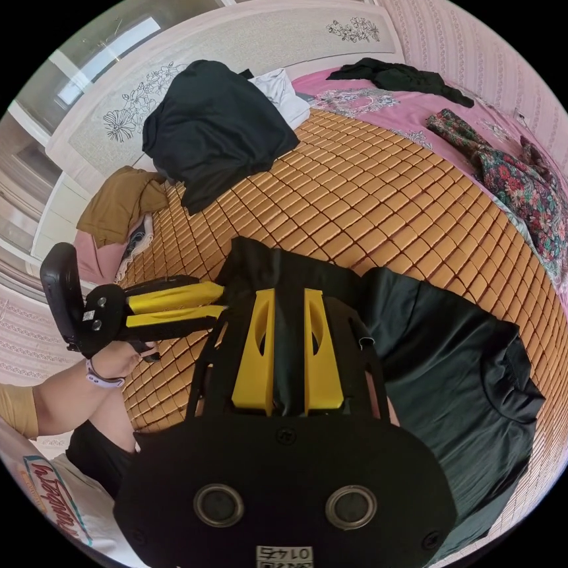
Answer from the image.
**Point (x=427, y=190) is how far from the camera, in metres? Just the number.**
0.216

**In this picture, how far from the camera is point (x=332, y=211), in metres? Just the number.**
0.252

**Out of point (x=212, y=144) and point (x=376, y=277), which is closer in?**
point (x=376, y=277)

